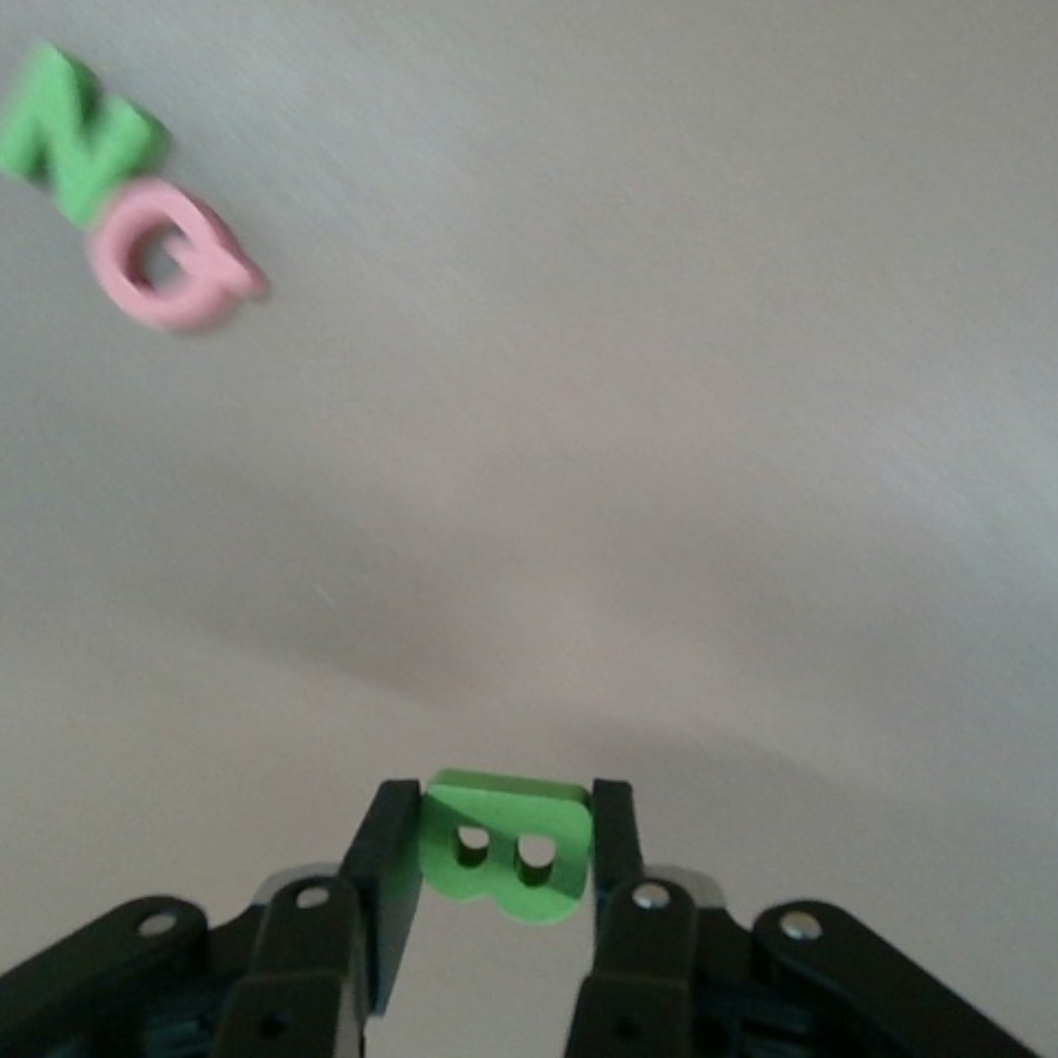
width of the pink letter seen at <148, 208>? 3.4 centimeters
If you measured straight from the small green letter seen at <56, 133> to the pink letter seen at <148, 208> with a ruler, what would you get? 2.8 centimeters
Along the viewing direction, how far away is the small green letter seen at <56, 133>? 20.1 centimeters
